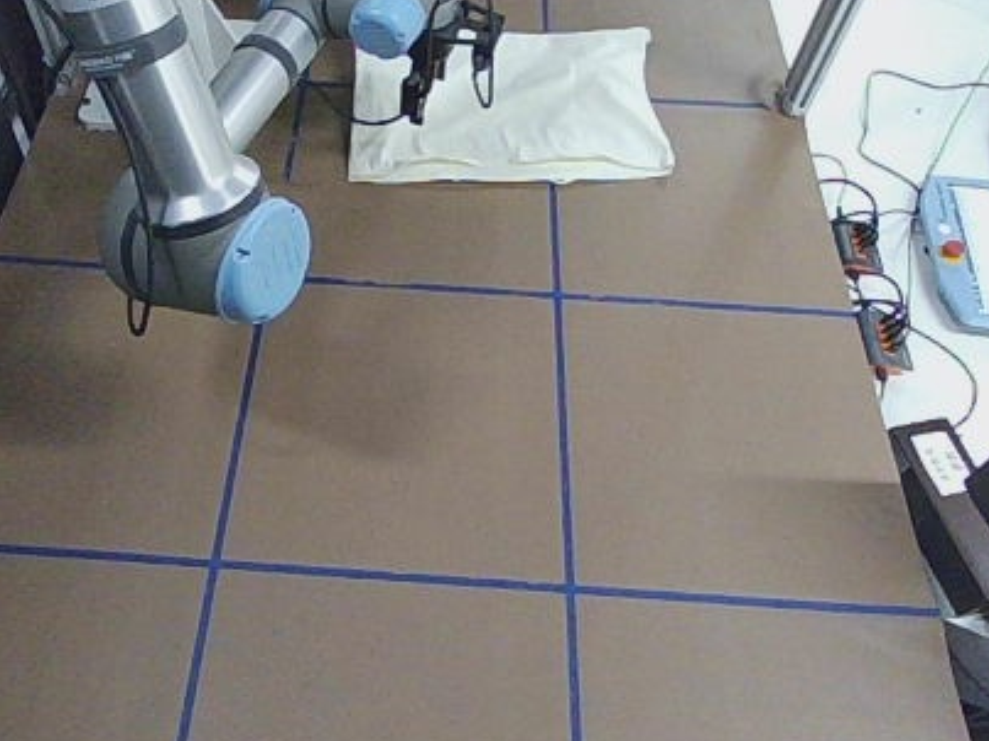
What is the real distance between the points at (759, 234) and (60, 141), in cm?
105.3
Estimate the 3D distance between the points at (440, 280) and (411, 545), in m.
0.379
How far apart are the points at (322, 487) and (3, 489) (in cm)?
37.6
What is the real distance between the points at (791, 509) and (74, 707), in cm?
82.2
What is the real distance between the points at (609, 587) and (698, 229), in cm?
55.5
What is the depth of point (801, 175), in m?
1.360
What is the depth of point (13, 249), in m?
1.272
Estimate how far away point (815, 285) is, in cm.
124.0
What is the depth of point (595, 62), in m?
1.459
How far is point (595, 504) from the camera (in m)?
1.057
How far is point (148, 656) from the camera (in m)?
0.961
